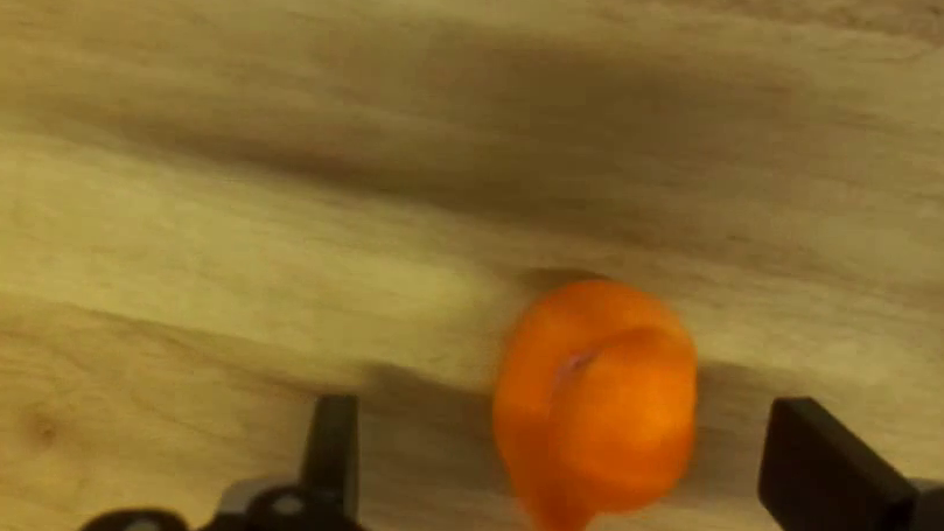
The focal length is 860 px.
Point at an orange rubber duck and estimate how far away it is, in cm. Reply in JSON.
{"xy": [593, 398], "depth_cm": 14.9}
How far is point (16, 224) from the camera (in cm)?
18.3
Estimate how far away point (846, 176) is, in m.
0.164
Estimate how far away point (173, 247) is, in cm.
18.1
